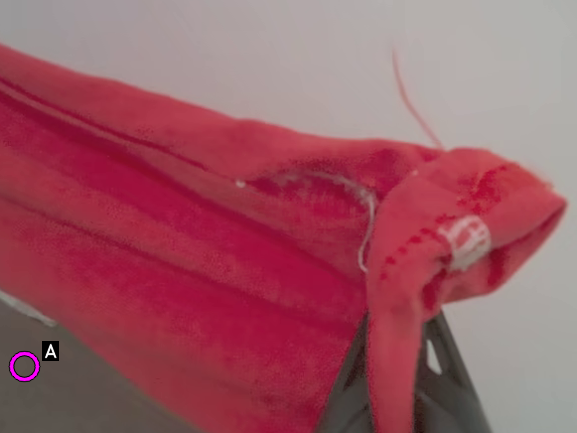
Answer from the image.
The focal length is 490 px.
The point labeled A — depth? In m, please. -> 0.341 m.
